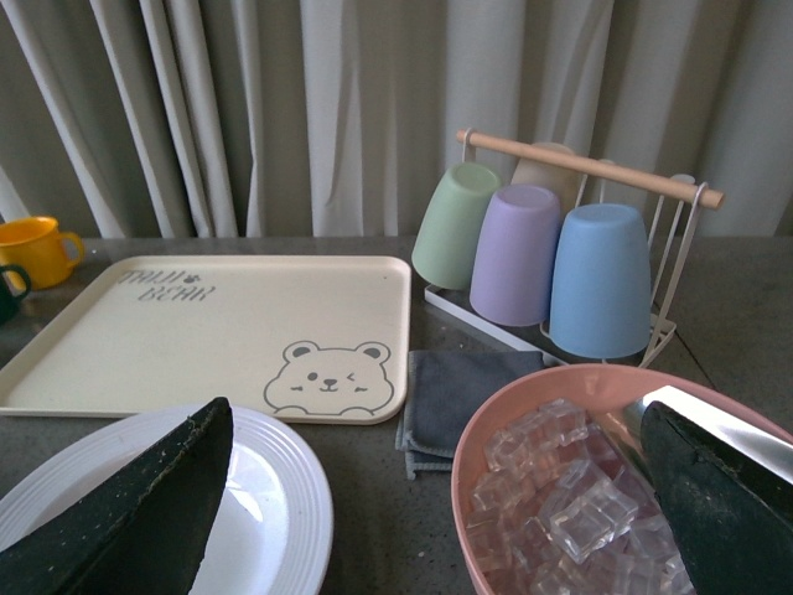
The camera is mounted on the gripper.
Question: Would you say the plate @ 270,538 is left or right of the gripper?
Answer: left

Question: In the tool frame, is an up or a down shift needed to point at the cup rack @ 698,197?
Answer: down

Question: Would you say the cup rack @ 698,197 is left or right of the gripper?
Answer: right

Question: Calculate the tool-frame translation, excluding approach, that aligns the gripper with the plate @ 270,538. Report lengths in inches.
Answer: left 3.5 / down 8.5

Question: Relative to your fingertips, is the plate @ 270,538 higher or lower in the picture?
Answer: lower

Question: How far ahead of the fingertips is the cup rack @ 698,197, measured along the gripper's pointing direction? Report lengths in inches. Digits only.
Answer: 10.8

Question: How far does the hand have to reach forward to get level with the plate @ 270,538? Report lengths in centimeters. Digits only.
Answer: 11.8

